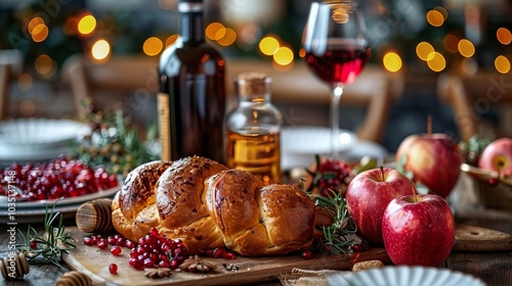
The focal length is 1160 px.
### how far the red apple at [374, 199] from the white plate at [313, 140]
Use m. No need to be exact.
0.6

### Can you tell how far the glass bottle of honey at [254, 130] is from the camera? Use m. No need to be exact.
1.6

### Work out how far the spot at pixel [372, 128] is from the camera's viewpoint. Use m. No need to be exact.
2.4

